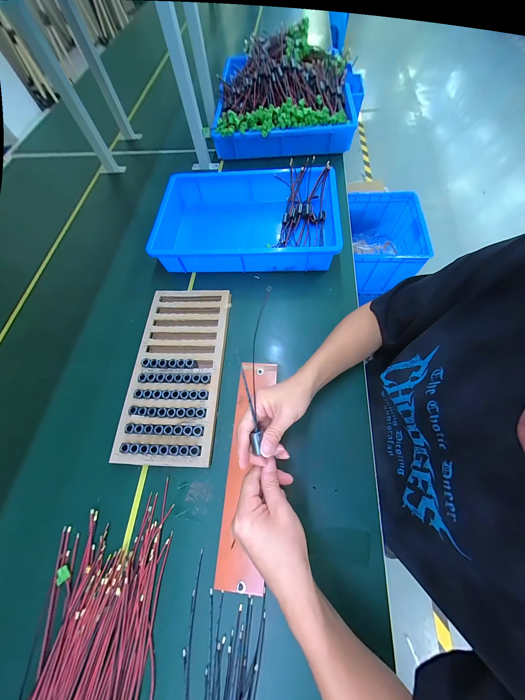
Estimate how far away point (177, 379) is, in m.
0.448
